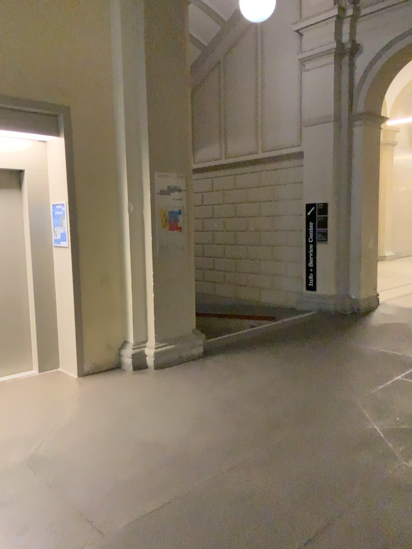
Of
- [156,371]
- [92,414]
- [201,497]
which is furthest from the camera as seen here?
[156,371]

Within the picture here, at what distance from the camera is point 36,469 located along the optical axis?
2.91 m

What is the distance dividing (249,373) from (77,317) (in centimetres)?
183

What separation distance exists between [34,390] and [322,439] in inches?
105

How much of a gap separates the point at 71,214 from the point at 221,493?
3043mm

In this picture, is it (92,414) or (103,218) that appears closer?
(92,414)

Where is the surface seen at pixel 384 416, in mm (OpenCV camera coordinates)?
(1386, 1120, 3582)

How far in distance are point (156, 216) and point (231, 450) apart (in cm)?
260

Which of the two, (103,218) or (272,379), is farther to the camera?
(103,218)

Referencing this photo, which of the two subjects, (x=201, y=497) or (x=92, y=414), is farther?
(x=92, y=414)

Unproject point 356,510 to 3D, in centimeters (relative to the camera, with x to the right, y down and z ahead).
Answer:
(80, 127, 245)

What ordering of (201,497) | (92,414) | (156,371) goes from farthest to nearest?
(156,371) → (92,414) → (201,497)

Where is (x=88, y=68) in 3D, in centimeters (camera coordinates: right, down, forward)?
(-119, -205, 459)

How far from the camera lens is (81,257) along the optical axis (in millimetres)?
4621

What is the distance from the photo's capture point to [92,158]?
465 centimetres

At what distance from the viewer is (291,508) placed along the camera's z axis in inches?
97.3

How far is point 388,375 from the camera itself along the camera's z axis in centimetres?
440

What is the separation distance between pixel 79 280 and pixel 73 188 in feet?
3.02

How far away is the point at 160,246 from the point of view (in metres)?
4.91

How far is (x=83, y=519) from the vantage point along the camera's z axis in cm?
241

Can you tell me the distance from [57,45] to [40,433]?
3.50m

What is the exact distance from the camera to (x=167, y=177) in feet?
16.3

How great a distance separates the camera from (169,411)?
3.73 meters
